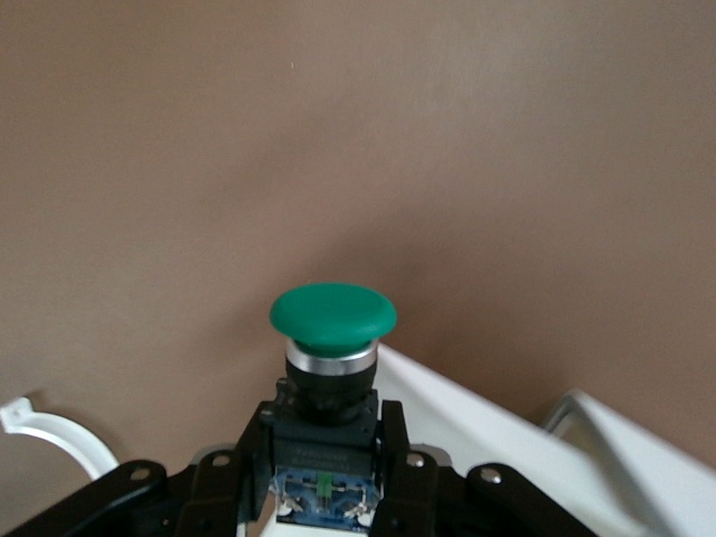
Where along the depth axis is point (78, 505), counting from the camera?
The distance between the camera and point (78, 505) comes out to 0.098 m.
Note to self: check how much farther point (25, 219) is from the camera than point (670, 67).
Relative to the camera, point (25, 219) is deeper than point (670, 67) by 0.088 m.
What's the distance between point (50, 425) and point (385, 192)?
Point (385, 192) lies at a distance from point (50, 425) of about 0.395 m.
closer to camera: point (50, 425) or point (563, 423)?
Between point (50, 425) and point (563, 423), the one closer to the camera is point (563, 423).
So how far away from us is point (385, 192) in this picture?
Relative to the camera, point (385, 192) sits at a depth of 0.335 m.
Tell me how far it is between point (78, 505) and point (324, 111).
In the real scene, point (78, 505) and point (324, 111) are separated by 0.290 m, point to point.
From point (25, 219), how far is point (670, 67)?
The actual distance between point (25, 219) and point (670, 67) is close to 0.523 m.
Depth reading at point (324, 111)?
Seen from the camera, point (324, 111) lies at a depth of 0.327 m.
